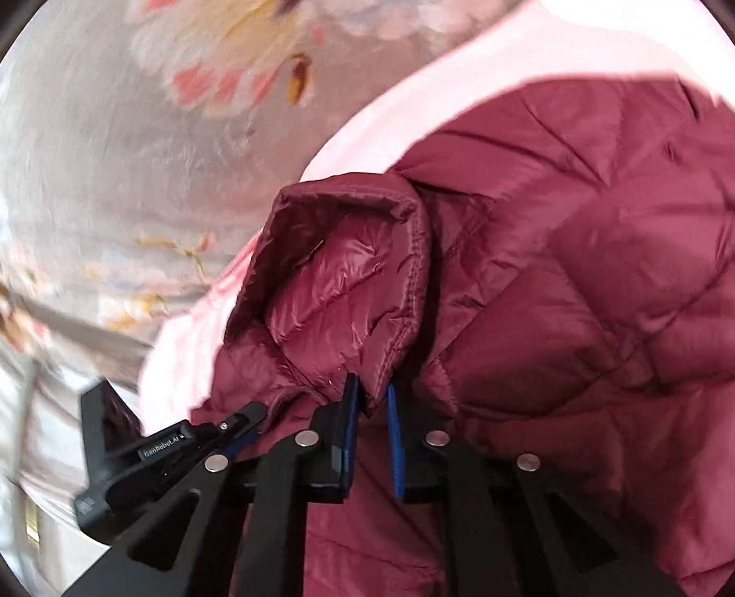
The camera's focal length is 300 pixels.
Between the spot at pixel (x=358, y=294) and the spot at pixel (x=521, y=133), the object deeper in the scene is the spot at pixel (x=358, y=294).
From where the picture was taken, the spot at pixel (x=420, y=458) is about 7 cm away.
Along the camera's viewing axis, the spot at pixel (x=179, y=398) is 39 cm out.
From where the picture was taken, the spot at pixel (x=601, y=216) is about 7 cm away.
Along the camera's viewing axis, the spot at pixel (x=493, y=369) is 9 cm out.
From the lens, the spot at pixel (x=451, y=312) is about 11 cm away.
